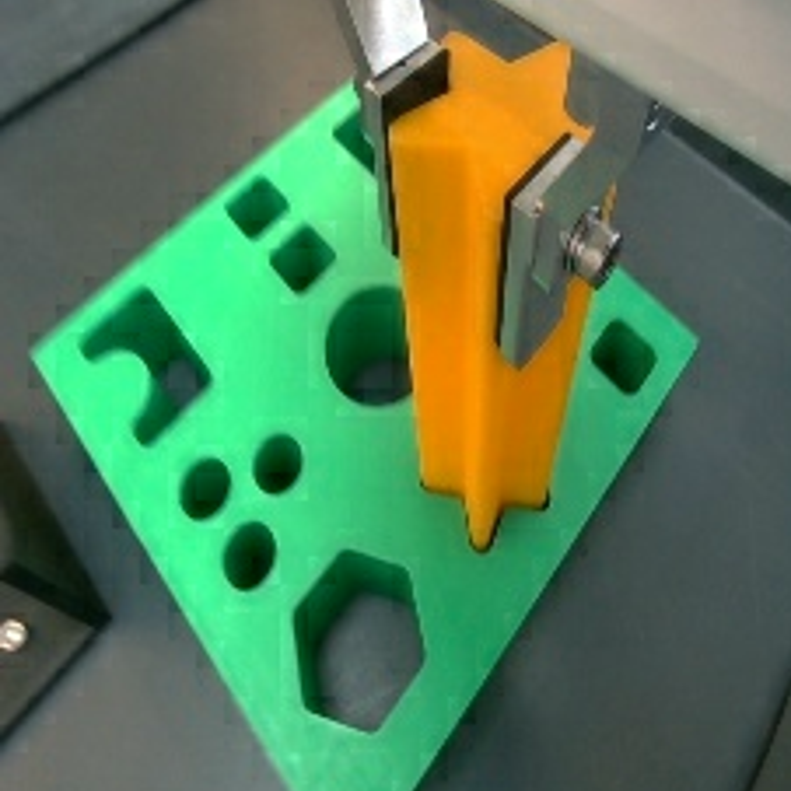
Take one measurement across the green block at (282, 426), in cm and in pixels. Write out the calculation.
True span ≈ 23.9 cm
Edges: (94, 301), (537, 596)
Apparent span = √((537 - 94)² + (596 - 301)²) = 532 px
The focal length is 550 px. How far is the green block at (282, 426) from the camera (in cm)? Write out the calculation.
Depth = focal length × true span / apparent span = 550 × 23.9 / 532 = 24.7 cm
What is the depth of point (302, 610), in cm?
22.3
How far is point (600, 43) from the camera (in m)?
0.08
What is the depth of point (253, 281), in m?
0.28
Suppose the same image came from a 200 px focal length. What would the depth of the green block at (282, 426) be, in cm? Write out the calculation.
Depth = focal length × true span / apparent span = 200 × 23.9 / 532 = 9.0 cm
